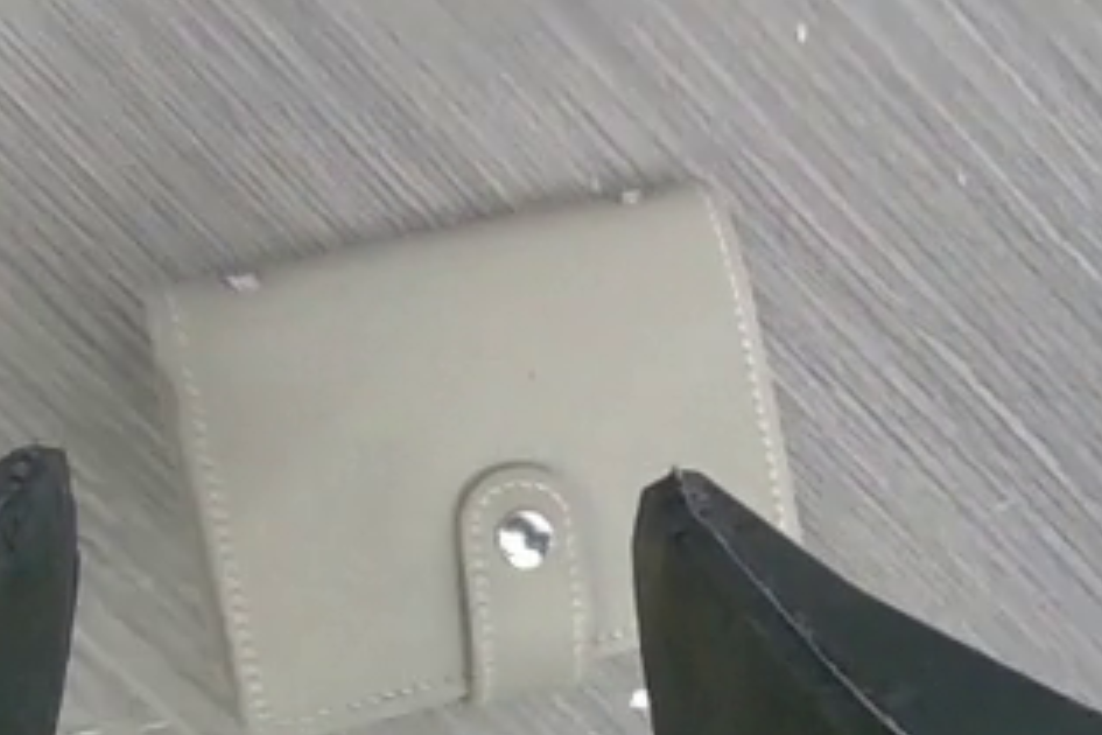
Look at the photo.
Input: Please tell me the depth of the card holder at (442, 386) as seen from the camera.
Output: 27.7 cm
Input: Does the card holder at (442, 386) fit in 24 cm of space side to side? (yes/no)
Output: Yes
